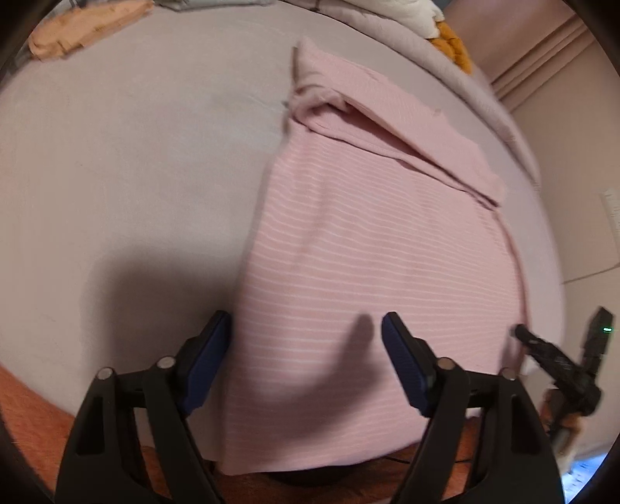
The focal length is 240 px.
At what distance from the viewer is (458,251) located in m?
0.190

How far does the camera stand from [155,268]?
0.314ft

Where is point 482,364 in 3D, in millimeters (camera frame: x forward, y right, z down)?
(167, 166, 107)

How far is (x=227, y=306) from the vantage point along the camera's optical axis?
0.345ft

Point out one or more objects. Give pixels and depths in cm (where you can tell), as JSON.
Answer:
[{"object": "orange rug", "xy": [27, 403]}, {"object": "bed", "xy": [116, 174], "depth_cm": 9.7}, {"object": "pink ribbed garment", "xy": [368, 252], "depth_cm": 14.5}, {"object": "small peach garment", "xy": [85, 27]}]

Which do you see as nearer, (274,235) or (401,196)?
(274,235)

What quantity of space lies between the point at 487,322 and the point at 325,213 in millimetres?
199

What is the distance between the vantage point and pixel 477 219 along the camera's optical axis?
0.767 ft

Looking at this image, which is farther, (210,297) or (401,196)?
(401,196)

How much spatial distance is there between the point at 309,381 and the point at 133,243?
4.41 inches

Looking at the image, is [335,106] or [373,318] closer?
[373,318]

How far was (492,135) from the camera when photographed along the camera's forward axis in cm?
51.8

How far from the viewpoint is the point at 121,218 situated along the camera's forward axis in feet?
0.308

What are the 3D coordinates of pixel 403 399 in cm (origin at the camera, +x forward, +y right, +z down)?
(12.5, 6.0, 9.4)

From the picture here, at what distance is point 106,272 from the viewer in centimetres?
8.3

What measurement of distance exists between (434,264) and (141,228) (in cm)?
19.8

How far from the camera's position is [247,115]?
149 millimetres

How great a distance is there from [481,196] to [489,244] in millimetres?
68
